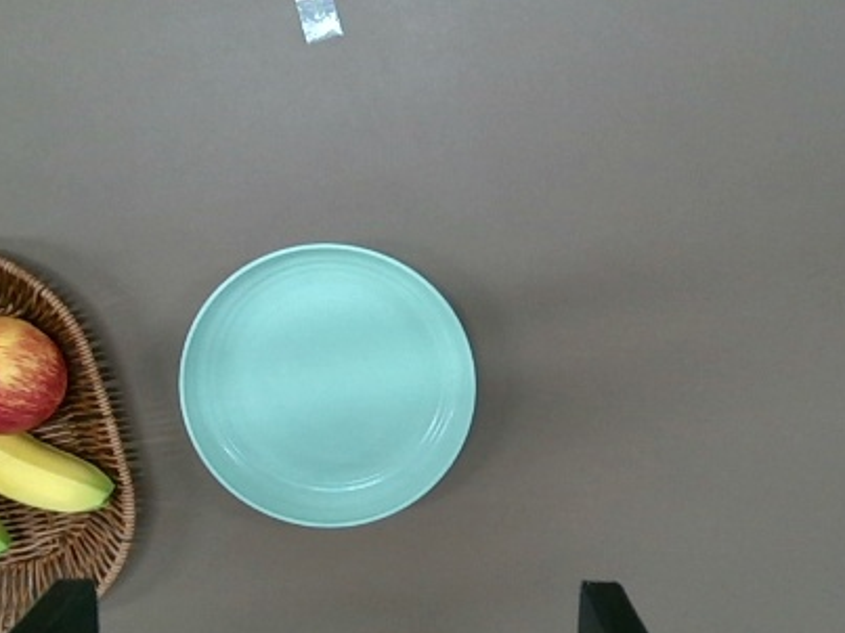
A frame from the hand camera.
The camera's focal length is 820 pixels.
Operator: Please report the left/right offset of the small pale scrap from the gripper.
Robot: Left by 38 mm.
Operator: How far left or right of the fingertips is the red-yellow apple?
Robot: Left by 226 mm.
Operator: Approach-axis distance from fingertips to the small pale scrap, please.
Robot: 376 mm.
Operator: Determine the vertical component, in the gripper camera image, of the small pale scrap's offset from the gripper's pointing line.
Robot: Up by 210 mm.
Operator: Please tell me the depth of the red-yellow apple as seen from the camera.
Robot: 487 mm.
